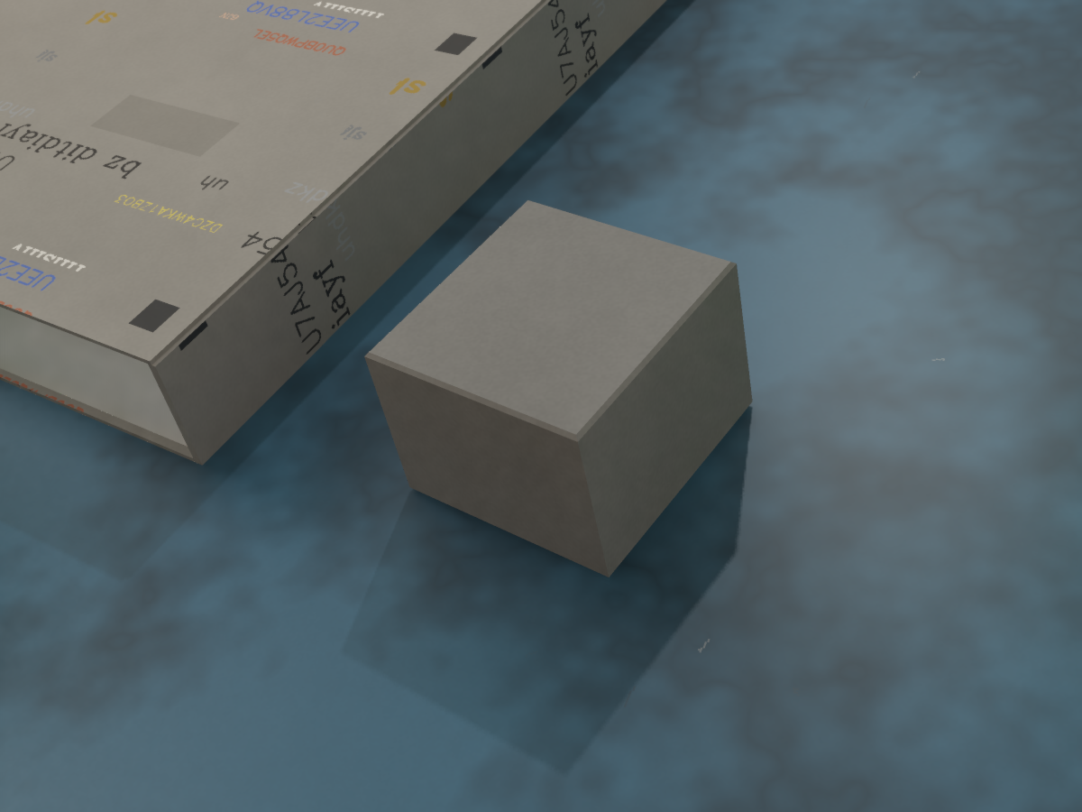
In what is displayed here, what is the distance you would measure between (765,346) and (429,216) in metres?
0.09

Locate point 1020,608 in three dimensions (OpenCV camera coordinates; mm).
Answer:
(76, 32, 242)

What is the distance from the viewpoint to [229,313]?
0.29 metres

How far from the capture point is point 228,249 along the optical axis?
0.992 feet

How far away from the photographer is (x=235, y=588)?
274 millimetres

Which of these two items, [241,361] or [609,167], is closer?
[241,361]

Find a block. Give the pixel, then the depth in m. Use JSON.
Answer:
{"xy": [566, 381], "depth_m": 0.247}

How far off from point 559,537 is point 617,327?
38 mm

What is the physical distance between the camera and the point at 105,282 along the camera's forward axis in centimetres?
30.2

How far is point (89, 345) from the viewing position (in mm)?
297

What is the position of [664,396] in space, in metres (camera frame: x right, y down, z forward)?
(0.021, -0.002, 0.255)

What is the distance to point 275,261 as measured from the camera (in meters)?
0.30

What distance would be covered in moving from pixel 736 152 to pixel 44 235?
0.15 m

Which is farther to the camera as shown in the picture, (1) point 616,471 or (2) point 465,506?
(2) point 465,506

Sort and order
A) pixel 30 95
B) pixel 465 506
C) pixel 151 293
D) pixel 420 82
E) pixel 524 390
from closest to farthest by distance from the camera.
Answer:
pixel 524 390 < pixel 465 506 < pixel 151 293 < pixel 420 82 < pixel 30 95

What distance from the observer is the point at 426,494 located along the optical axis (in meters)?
0.28

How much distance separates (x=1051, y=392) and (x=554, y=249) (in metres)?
0.09

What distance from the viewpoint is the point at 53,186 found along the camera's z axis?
0.33m
